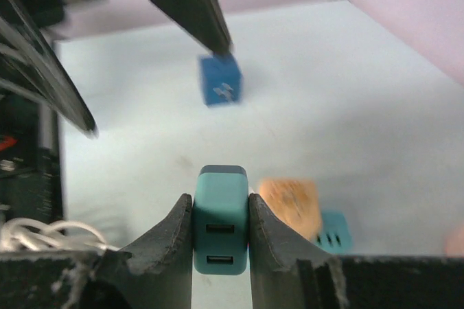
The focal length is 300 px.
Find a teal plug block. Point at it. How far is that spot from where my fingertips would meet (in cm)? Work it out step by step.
Where the fingertips would meet: at (221, 200), depth ≈ 14.9 cm
Teal plug block: at (221, 196), depth ≈ 13.5 cm
Ahead = object depth - fingertip depth = 13.5 - 14.9 = -1.4 cm
Right of the fingertips ≈ 0.0 cm
Down from the fingertips ≈ -0.4 cm
Total distance = √(ahead² + right² + down²) = √((-1.4)² + 0.0² + (-0.4)²) = 1.5 cm
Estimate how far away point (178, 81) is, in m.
0.537
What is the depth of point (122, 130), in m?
0.461
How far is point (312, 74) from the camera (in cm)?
55.6
